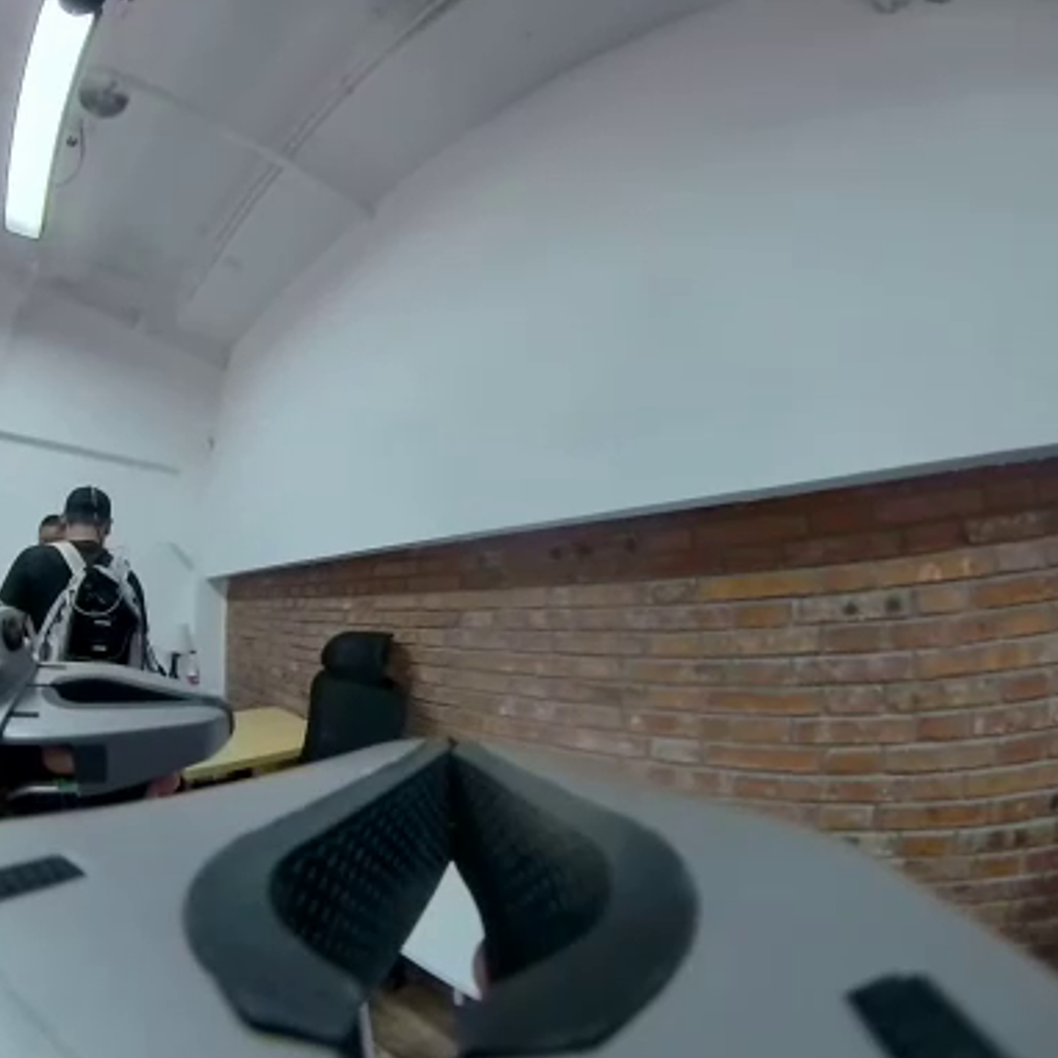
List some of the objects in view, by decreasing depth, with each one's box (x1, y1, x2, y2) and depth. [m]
yellow table: [180, 706, 307, 784], 1.393 m
black office chair: [302, 631, 407, 764], 1.262 m

